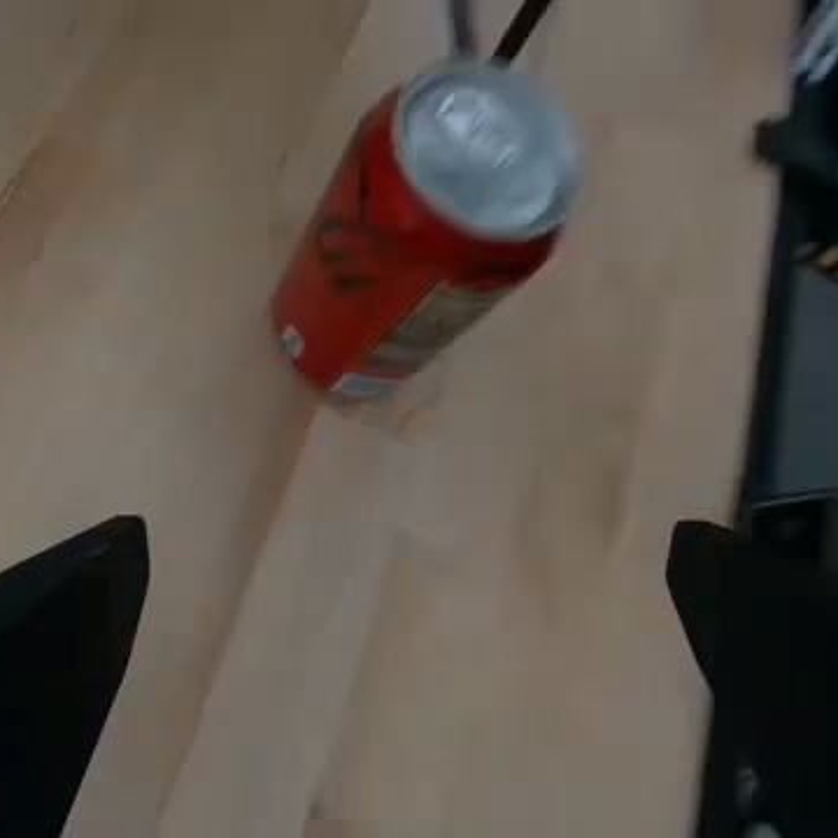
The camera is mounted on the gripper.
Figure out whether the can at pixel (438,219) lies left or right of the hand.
Right

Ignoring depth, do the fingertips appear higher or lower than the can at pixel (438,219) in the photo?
Lower

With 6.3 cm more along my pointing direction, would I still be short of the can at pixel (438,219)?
Yep

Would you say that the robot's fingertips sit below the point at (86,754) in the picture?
Nope

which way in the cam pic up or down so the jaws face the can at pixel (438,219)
Up

